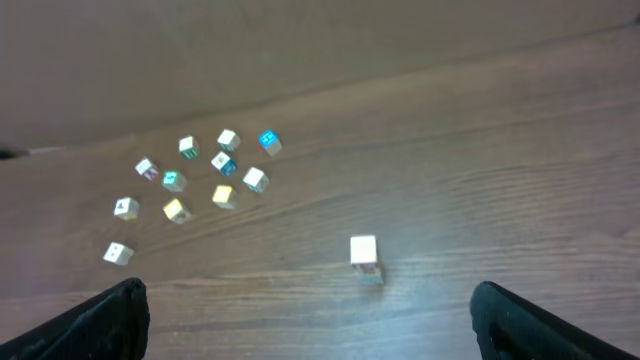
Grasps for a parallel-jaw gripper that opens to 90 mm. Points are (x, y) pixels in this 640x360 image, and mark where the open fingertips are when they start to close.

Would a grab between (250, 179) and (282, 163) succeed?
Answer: No

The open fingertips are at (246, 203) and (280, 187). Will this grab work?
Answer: No

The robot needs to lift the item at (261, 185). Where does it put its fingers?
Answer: [[242, 191], [275, 175]]

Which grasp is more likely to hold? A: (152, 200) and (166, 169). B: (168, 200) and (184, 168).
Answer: B

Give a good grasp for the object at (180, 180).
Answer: [[171, 200], [182, 168]]

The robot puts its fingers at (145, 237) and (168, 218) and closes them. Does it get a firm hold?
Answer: No

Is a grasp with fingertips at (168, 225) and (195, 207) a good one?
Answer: Yes

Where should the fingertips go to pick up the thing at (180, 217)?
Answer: [[169, 223], [192, 204]]

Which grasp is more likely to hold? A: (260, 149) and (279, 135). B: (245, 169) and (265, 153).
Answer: A

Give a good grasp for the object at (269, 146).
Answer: [[262, 153], [283, 138]]

